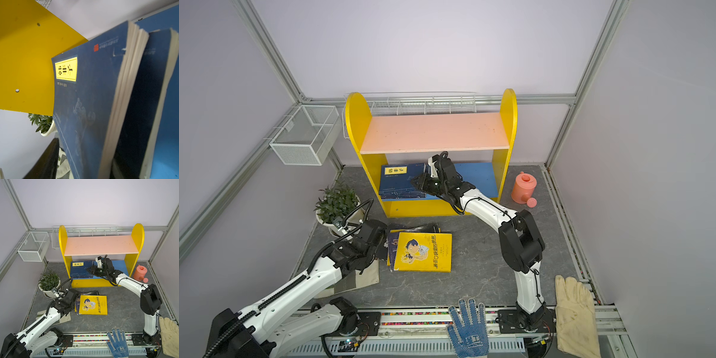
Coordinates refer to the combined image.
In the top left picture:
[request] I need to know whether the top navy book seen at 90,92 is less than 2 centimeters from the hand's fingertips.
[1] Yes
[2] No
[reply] [2] No
